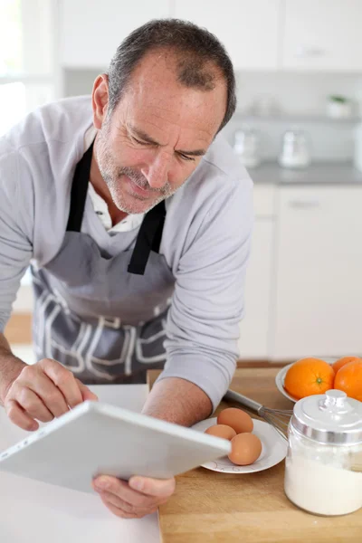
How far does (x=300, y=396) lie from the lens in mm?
1179

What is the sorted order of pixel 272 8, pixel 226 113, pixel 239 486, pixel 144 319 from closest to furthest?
pixel 239 486 → pixel 226 113 → pixel 144 319 → pixel 272 8

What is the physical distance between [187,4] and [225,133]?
0.72 meters

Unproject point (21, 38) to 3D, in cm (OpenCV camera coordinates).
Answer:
(-81, -119, 357)

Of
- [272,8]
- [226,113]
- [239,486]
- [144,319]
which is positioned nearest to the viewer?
[239,486]

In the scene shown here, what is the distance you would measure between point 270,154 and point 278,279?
801 mm

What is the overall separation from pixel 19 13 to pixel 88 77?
1.54ft

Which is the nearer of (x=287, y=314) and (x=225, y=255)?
(x=225, y=255)

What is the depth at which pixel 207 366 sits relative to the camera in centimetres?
131

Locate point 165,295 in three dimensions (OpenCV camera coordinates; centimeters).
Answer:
(-4, 6, 164)

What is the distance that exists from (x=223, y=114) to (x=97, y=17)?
84.7 inches

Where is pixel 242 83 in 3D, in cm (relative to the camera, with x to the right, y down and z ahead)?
(32, -97, 364)

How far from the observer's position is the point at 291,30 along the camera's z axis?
3.23m

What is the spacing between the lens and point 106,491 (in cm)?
94

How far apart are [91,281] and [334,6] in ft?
7.43

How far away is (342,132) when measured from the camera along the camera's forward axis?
372 centimetres

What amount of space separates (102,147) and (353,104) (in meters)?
2.70

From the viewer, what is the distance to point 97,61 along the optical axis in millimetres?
3232

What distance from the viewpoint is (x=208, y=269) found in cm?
139

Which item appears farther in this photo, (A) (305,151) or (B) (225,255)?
(A) (305,151)

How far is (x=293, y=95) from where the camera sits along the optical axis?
368cm

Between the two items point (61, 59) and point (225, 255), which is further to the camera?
point (61, 59)

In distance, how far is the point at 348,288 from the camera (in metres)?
3.29
